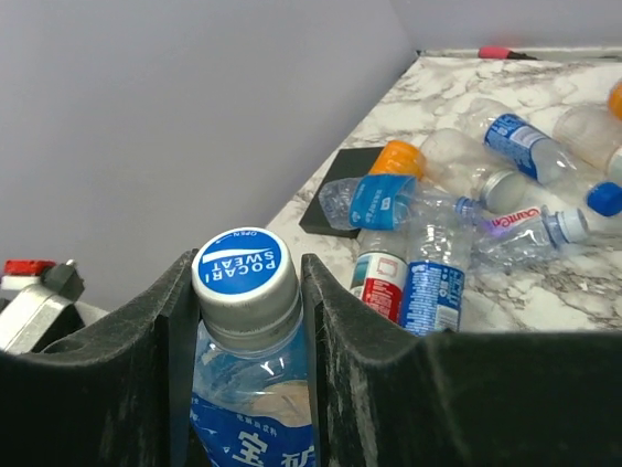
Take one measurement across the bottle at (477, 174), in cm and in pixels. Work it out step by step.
Actual span ~ 14.1 cm
Opposite edges: (424, 143), (519, 200)
Span in pixels = sqrt((519 - 424)**2 + (200 - 143)**2) = 111 px
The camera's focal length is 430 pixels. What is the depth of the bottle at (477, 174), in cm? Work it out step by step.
Depth = focal length * actual span / span in pixels = 430 * 14.1 / 111 = 54.6 cm
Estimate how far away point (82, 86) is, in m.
0.609
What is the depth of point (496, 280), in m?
0.462
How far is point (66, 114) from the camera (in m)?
0.611
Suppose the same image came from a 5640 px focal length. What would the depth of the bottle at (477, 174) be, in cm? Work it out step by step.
Depth = focal length * actual span / span in pixels = 5640 * 14.1 / 111 = 716.4 cm
